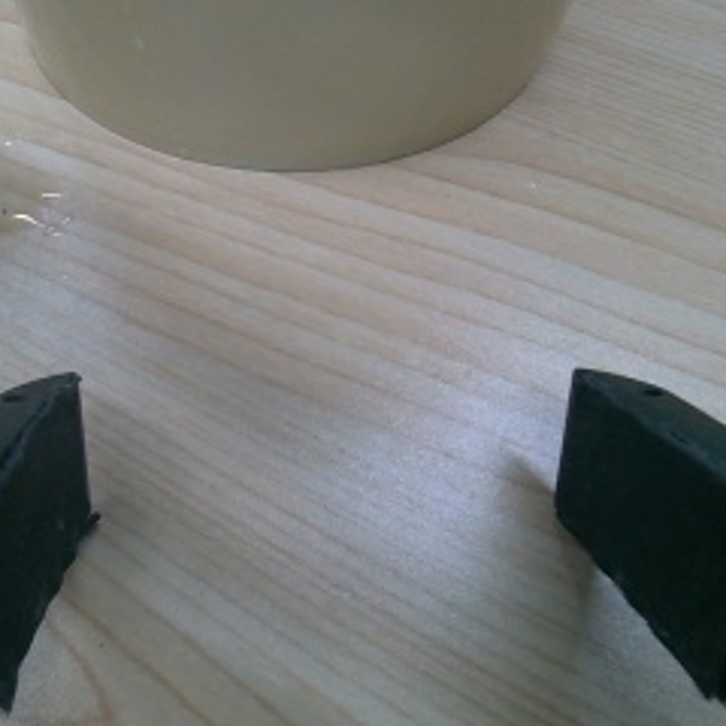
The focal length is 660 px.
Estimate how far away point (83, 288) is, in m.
0.124
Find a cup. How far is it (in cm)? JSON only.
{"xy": [258, 83], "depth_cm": 12.1}
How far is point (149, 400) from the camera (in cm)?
11.3
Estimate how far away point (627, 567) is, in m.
0.076
